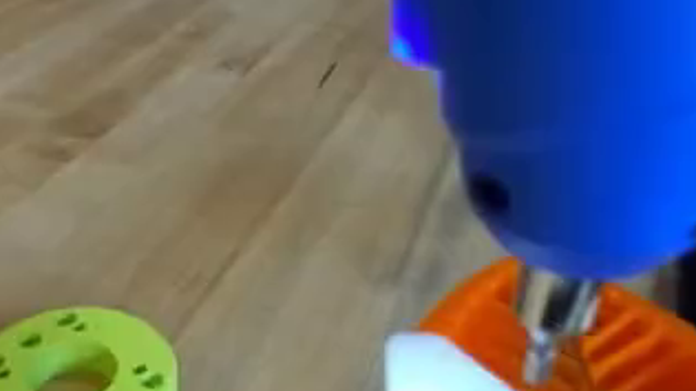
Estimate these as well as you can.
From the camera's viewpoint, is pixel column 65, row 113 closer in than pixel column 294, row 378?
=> No.
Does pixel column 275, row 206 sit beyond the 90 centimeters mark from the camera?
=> No.
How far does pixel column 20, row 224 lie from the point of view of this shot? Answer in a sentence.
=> Pixel column 20, row 224 appears at a camera distance of 45.8 centimeters.
